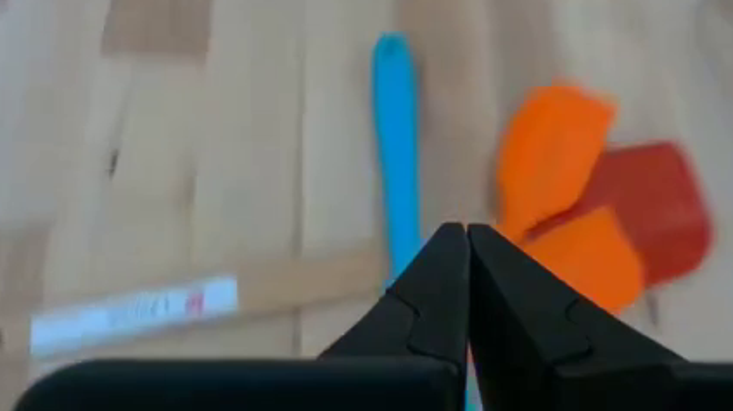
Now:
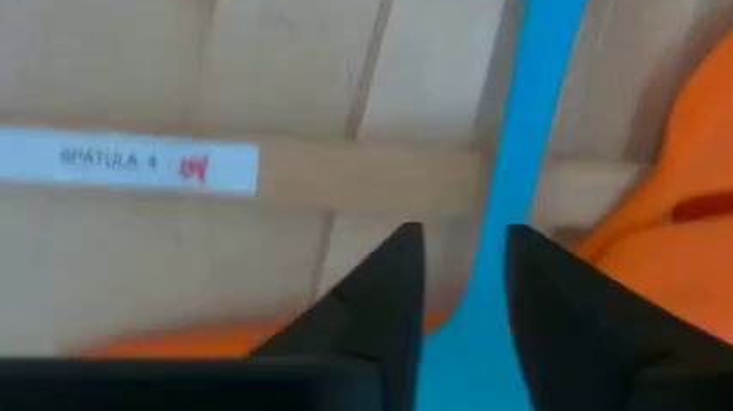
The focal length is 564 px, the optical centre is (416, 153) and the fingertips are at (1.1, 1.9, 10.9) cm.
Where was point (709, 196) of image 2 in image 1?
[547, 218]
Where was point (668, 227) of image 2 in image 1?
[529, 243]
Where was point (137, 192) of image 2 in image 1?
[159, 335]
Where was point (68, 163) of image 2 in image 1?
[113, 319]
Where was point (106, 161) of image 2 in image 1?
[137, 313]
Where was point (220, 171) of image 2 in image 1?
[212, 299]
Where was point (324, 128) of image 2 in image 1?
[277, 251]
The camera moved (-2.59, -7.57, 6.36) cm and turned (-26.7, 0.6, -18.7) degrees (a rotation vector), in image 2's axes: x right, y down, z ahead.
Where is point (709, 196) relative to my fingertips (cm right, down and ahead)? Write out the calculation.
In image 1: (547, 218)
Lens distortion: small
With the camera's turn undone = (547, 218) rotated by (26.7, -0.6, 18.7) degrees = (561, -8)
Disparity in y = -8 - 196 = -204 px
Pixels from centre = -8 - 153 = -161 px
Depth = (focal length * move down - pixels from centre * move ahead) / disparity = (564 * (-7.57) - (-161) * 6.36) / (-204) = (-4269.48 - (-1023.96)) / (-204) = -3245.52 / (-204) = 15.9 cm
Right of the camera = (x - centre x) * depth / focal length = (709 - 416) * 15.9 / 564 = 8.3 cm
Down from the camera = (y - centre y) * depth / focal length = (196 - 153) * 15.9 / 564 = 1.2 cm
From the fingertips = (right, down, depth) - fingertips = (8.3, 1.2, 15.9) - (1.1, 1.9, 10.9) = (7.2, -0.7, 5.0) cm
Is that point where the fingertips would close? no
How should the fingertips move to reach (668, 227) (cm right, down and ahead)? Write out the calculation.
In image 1: (529, 243)
Lens distortion: small
With the camera's turn undone = (529, 243) rotated by (26.7, -0.6, 18.7) degrees = (533, 11)
Disparity in y = 11 - 227 = -216 px
Pixels from centre = 11 - 153 = -142 px
Depth = (focal length * move down - pixels from centre * move ahead) / disparity = (564 * (-7.57) - (-142) * 6.36) / (-216) = (-4269.48 - (-903.12)) / (-216) = -3366.36 / (-216) = 15.6 cm
Right of the camera = (x - centre x) * depth / focal length = (668 - 416) * 15.6 / 564 = 7.0 cm
Down from the camera = (y - centre y) * depth / focal length = (227 - 153) * 15.6 / 564 = 2.0 cm
From the fingertips = (right, down, depth) - fingertips = (7.0, 2.0, 15.6) - (1.1, 1.9, 10.9) = (5.9, 0.1, 4.7) cm
Is that point where the fingertips would close? no
